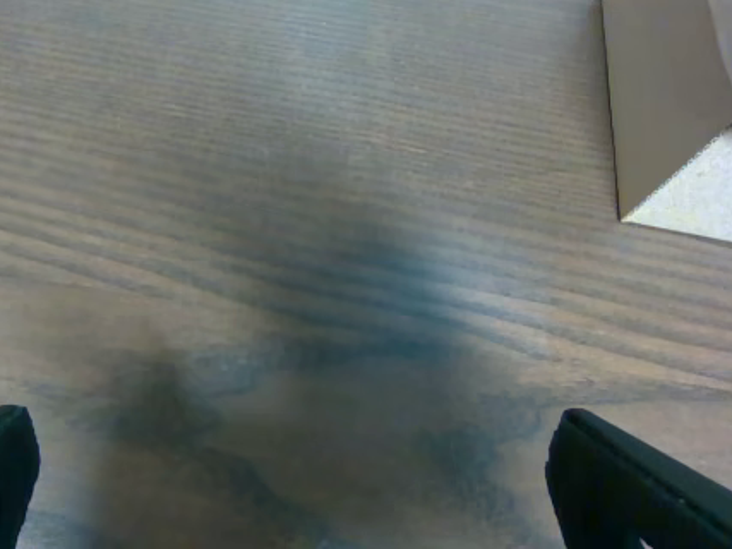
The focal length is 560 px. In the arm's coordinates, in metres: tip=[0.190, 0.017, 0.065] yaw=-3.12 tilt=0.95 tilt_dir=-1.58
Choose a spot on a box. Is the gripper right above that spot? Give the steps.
Box: pixel (717, 0)
Going straight down, the gripper lands at: (273, 478)
Gap right in the image ≈ 0.130 m
Gap up in the image ≈ 0.128 m
Image right, in the arm's axes = (cos(yaw), sin(yaw)) = (cos(-3.12), sin(-3.12)) = (-1.000, -0.022)
Image up, in the arm's axes = (-sin(yaw), cos(yaw)) = (0.022, -1.000)
Move = gap right × image right + gap up × image up = 0.130 × (-1.000, -0.022) + 0.128 × (0.022, -1.000) = (-0.127, -0.131) m
Target = tip + move = (0.190, 0.017) + (-0.127, -0.131) = (0.063, -0.114) m
Length of the move = √((-0.127)² + (-0.131)²) = 0.182 m
Lined up (within 0.02 m)? 0.182 ≥ 0.02, so no
